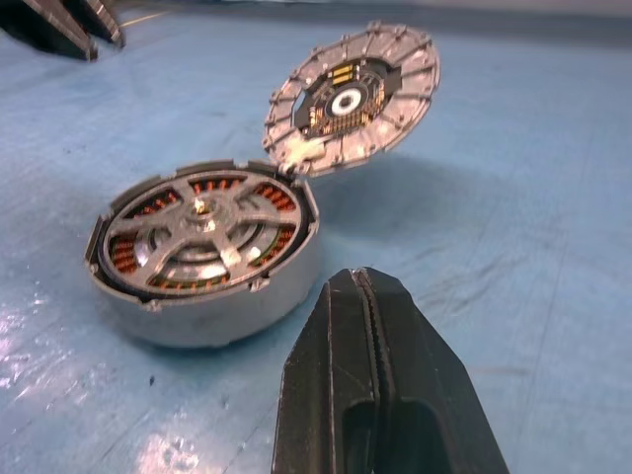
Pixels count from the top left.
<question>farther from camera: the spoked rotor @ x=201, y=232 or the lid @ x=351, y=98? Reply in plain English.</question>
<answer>Of the pair the spoked rotor @ x=201, y=232 and the lid @ x=351, y=98, the one farther out is the lid.</answer>
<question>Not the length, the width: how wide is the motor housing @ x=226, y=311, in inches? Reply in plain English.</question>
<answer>Side to side, the width of the motor housing @ x=226, y=311 is about 3.4 inches.</answer>
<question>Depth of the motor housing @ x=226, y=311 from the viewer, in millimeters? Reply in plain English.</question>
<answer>The distance between the lens and the motor housing @ x=226, y=311 is 140 millimeters.</answer>
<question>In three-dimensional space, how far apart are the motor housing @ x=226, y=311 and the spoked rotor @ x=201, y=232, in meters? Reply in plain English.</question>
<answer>As the crow flies, the motor housing @ x=226, y=311 to the spoked rotor @ x=201, y=232 is 0.039 meters.</answer>
